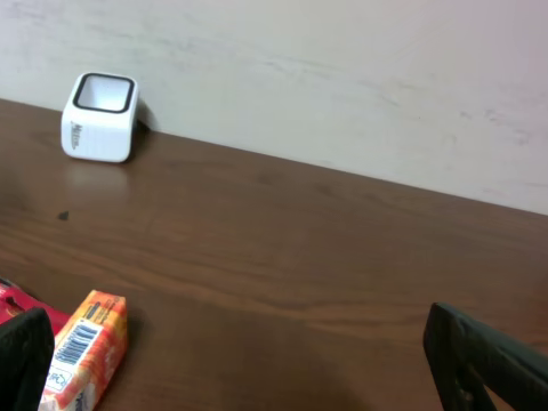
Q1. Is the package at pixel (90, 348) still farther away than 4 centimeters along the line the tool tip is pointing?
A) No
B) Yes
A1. B

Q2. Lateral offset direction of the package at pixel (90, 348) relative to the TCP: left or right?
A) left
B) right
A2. A

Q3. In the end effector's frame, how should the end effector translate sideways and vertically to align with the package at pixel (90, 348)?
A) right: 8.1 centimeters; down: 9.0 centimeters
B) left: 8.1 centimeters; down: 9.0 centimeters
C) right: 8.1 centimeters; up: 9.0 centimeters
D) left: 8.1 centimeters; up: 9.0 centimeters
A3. B

